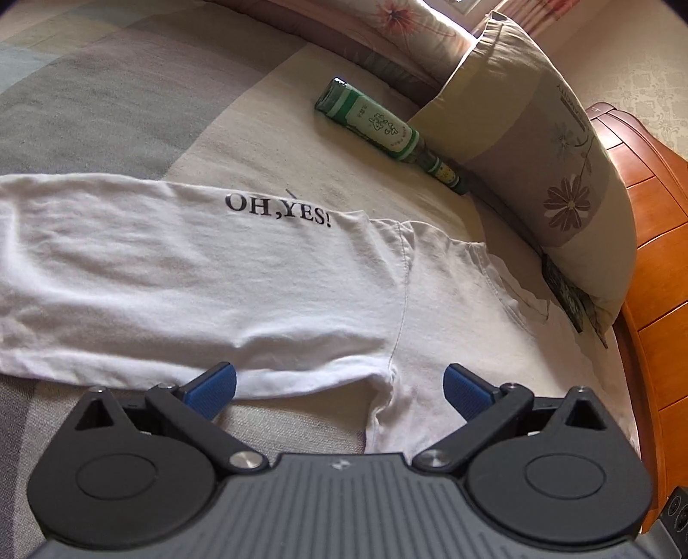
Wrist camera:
**is the spot at pixel (351, 135) nearer to camera compared to the spot at pixel (164, 356)
(yes/no)**
no

**I'd like the distance from the camera to the spot at pixel (163, 95). (Unit: mm) Roughly is fine.**
226mm

**Please report the distance between the lens and the spot at pixel (458, 204). (Unit: mm) Roughly is fine.**
411mm

